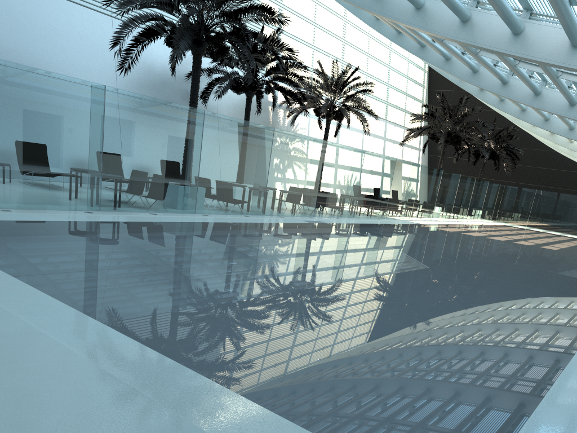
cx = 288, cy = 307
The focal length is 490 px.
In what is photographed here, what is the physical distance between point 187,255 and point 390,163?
15478mm

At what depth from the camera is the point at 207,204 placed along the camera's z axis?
13.6 metres

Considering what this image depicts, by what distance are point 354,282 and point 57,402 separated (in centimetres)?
565

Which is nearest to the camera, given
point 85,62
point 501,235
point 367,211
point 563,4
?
point 563,4

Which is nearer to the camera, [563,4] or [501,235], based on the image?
[563,4]

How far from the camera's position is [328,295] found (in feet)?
22.4

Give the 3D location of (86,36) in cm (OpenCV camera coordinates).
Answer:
(-681, -914, 1657)

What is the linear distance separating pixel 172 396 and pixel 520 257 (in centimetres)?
1454

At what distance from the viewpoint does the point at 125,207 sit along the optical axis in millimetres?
11571

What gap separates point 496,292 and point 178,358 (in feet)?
22.6

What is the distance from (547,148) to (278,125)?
21665 millimetres

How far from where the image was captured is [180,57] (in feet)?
38.4

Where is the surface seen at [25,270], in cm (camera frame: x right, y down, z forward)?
(-310, -44, 578)

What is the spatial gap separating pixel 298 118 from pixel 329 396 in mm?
24847

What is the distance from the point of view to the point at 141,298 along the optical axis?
17.8 ft

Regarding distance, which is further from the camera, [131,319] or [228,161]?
[228,161]

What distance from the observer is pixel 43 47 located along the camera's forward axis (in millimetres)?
15486

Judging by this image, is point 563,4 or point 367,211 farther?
point 367,211

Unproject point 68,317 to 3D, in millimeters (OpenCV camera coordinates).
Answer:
(-2013, 89, 4495)

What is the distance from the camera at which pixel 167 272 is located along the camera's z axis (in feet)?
22.2

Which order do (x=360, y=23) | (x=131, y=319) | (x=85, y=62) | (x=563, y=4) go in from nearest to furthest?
1. (x=131, y=319)
2. (x=563, y=4)
3. (x=85, y=62)
4. (x=360, y=23)

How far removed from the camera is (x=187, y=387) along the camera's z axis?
3511mm

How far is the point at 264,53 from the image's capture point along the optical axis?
18.8 m
